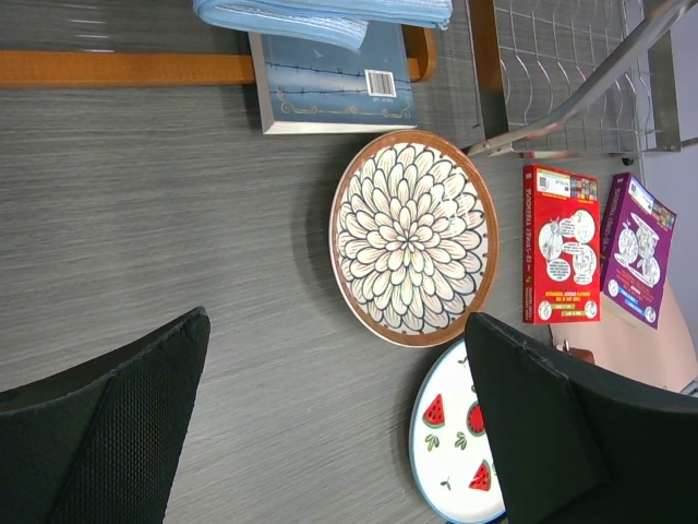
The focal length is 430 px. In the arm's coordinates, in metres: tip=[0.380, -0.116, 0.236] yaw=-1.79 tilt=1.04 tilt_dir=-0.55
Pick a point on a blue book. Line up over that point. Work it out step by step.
Blue book: at (327, 82)
Where the gripper would land: (207, 306)
Error right in the image ≈ 0.079 m
Error up in the image ≈ 0.183 m
Image right, in the arm's axes = (cos(yaw), sin(yaw)) = (cos(-1.79), sin(-1.79)) = (-0.217, -0.976)
Image up, in the arm's axes = (-sin(yaw), cos(yaw)) = (0.976, -0.217)
Move = error right * image right + error up * image up = 0.079 * (-0.217, -0.976) + 0.183 * (0.976, -0.217) = (0.161, -0.117) m
New position = tip + move = (0.380, -0.116) + (0.161, -0.117) = (0.541, -0.233) m
Distance to move = sqrt(0.161^2 + (-0.117)^2) = 0.199 m
Lined up before moving (within 0.02 m)? 0.199 >= 0.02, so no
